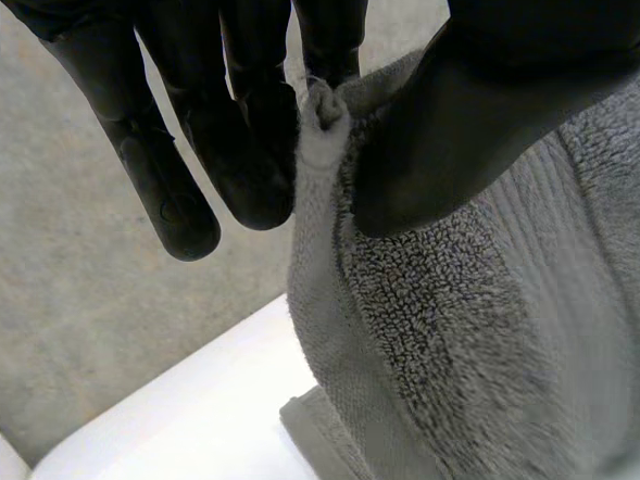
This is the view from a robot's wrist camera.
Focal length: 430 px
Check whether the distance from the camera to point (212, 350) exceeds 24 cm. Yes
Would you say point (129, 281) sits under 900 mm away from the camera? Yes
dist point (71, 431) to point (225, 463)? roughly 31.9 cm
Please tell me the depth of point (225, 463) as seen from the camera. The camera is 34.7 cm from point (225, 463).
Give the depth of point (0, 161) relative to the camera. 50.4 cm.
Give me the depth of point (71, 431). Looks like 54.0 cm.
